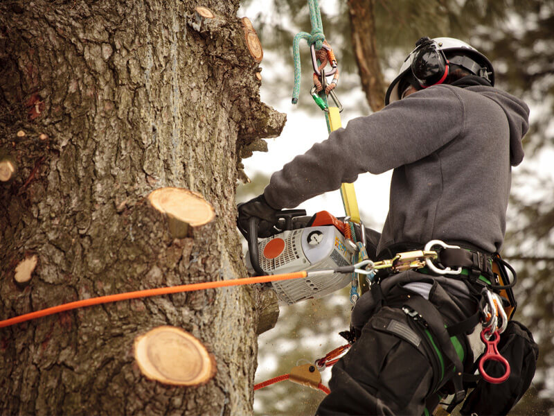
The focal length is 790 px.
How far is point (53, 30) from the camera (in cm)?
193.4
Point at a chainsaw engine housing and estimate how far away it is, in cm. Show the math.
Pixel: (306, 258)
Edges: (246, 257), (353, 254)
Span in pixels = √((353 - 246)² + (257 - 254)²) = 107 px
Real span ≈ 28.9 cm
Distance = focal length × real span / span in pixels = 790 × 28.9 / 107 = 213.4 cm
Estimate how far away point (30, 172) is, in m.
1.834
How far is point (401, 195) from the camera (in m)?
2.049
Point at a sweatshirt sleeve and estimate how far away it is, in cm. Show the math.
Pixel: (370, 146)
Edges: (265, 196), (462, 102)
Span in pixels = √((462 - 265)² + (196 - 102)²) = 218 px
Real span ≈ 54.6 cm
Distance = focal length × real span / span in pixels = 790 × 54.6 / 218 = 197.9 cm
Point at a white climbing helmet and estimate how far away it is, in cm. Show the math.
Pixel: (438, 66)
Edges: (390, 83), (482, 54)
Span in pixels = √((482 - 390)² + (83 - 54)²) = 96 px
Real span ≈ 27.2 cm
Distance = focal length × real span / span in pixels = 790 × 27.2 / 96 = 223.8 cm
